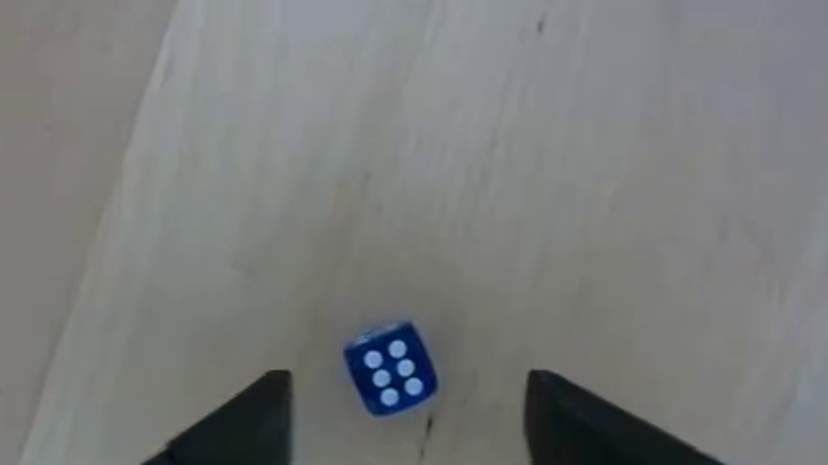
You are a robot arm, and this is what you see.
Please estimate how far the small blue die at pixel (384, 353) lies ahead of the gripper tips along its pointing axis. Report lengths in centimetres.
1.3cm
